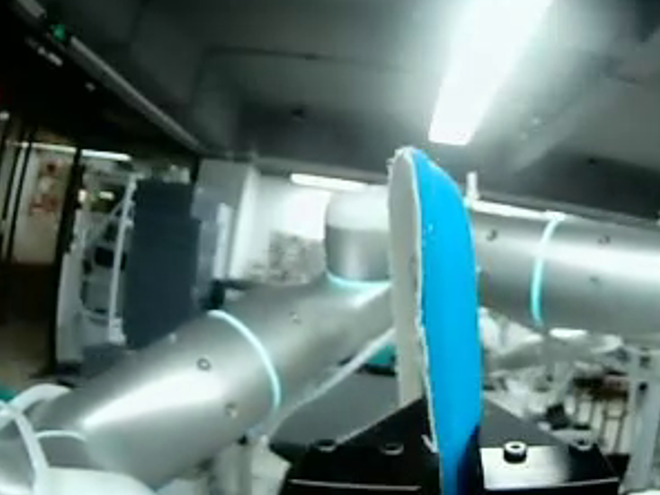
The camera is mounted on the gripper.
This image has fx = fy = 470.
does the camera sit more than 4 metres from the spot at (587,85)
True or false?
Answer: False.
Is the separation between the spot at (500,39) and the camera under 4.5 metres? True or false?
Answer: True.
The spot at (224,39) or the spot at (261,5): which one is nearer the camera?
Answer: spot at (261,5)
